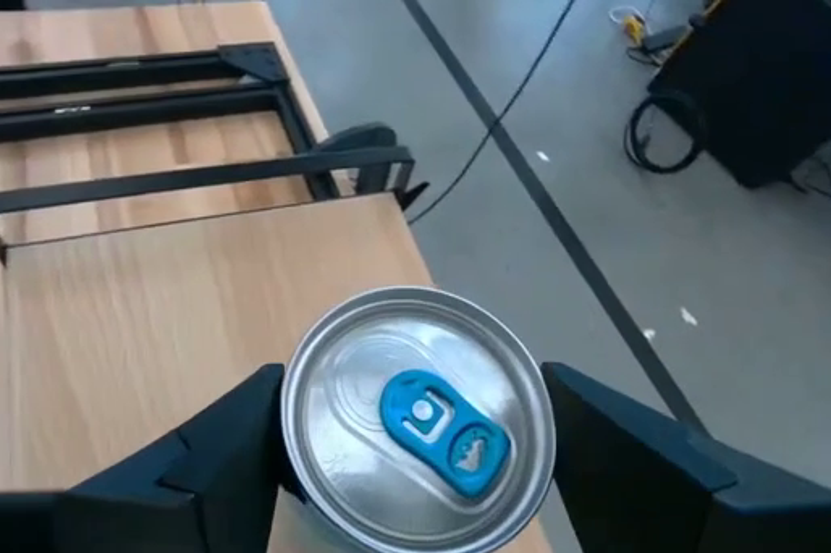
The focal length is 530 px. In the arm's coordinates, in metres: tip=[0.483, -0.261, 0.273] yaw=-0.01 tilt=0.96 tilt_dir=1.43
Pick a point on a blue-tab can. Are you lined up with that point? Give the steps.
Blue-tab can: at (414, 424)
Where the gripper would land if lowered vertically: (420, 383)
Offset right in the picture: about -0.003 m
Offset up in the picture: about -0.011 m
Picture right, in the arm's axes = (cos(yaw), sin(yaw)) = (cos(-0.01), sin(-0.01)) = (1.000, -0.010)
Picture up, in the arm's axes = (-sin(yaw), cos(yaw)) = (0.010, 1.000)
Move = offset right * picture right + offset up * picture up = -0.003 * (1.000, -0.010) + (-0.011) * (0.010, 1.000) = (-0.003, -0.011) m
Target = tip + move = (0.483, -0.261) + (-0.003, -0.011) = (0.480, -0.272) m
Length of the move = sqrt((-0.003)^2 + (-0.011)^2) = 0.011 m
Lined up (within 0.02 m)? 0.011 < 0.02, so yes
